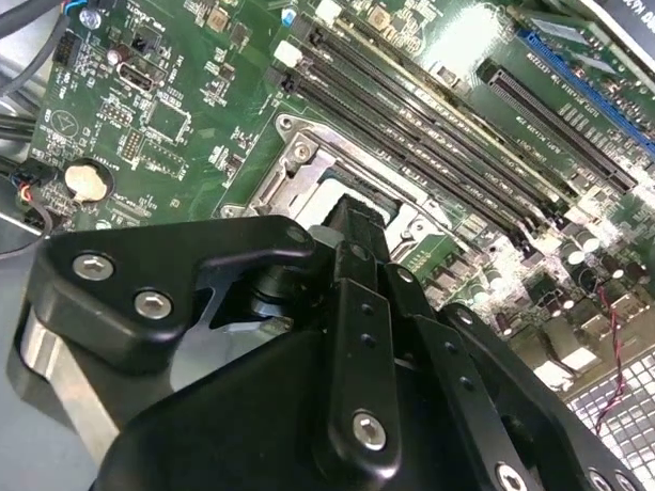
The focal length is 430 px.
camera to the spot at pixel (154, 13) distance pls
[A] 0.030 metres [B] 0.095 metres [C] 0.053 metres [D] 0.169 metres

D

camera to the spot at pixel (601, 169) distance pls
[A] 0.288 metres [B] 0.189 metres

B

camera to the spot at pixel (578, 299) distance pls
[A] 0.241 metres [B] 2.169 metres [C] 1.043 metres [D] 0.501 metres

A

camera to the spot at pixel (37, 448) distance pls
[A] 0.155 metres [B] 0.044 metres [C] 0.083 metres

A

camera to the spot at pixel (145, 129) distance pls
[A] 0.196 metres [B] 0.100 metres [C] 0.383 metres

A

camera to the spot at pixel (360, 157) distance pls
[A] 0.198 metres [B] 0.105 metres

A

